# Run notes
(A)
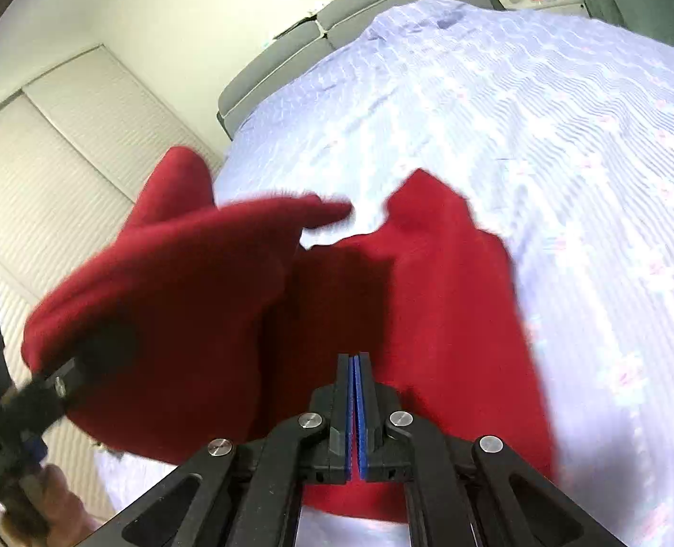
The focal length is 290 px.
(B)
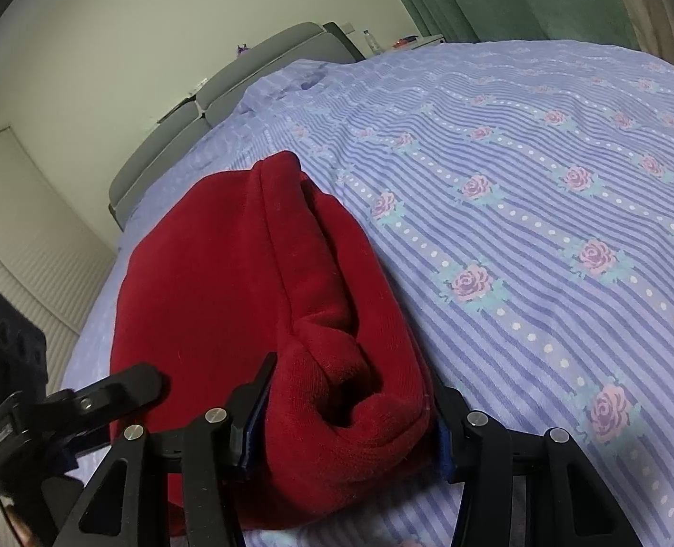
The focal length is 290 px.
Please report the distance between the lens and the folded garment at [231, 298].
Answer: 13.3 centimeters
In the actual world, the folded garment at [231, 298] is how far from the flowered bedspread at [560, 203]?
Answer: 16.5 centimeters
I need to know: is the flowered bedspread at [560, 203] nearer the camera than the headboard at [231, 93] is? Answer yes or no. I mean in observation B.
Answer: Yes
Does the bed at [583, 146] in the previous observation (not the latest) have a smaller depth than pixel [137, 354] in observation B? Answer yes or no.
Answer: No
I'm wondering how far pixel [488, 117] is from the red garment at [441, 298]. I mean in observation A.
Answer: 21.5 centimeters
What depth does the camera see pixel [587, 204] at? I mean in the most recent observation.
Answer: 9.8 centimeters
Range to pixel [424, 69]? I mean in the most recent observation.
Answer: 35.7 centimeters
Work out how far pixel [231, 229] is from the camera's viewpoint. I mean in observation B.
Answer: 15.3 centimeters
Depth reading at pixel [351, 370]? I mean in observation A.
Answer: 10.1 centimeters
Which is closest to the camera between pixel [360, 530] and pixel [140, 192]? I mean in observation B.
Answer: Pixel [360, 530]
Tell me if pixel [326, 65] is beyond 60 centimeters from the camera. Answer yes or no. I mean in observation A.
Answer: Yes
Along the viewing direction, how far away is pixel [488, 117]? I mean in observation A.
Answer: 23.7 centimeters
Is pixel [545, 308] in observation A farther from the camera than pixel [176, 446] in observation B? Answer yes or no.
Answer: Yes
